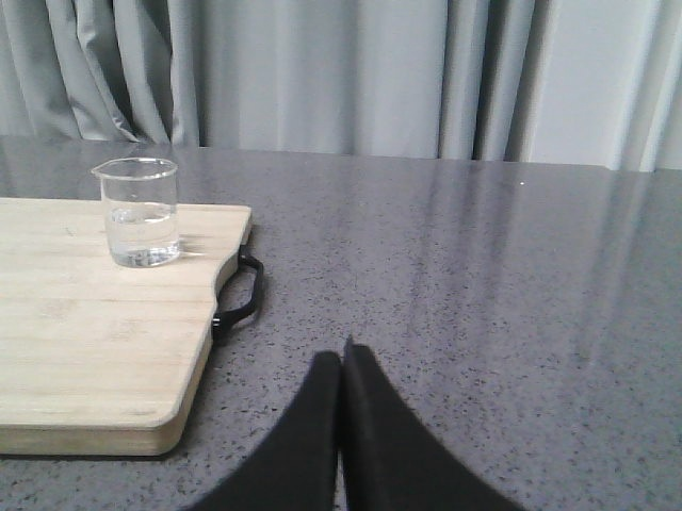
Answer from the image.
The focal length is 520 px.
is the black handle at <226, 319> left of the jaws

Yes.

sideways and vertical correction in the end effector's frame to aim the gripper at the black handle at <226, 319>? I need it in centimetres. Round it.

6 cm to the left, then 7 cm down.

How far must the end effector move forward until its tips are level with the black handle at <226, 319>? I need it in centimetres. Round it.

Around 16 cm.

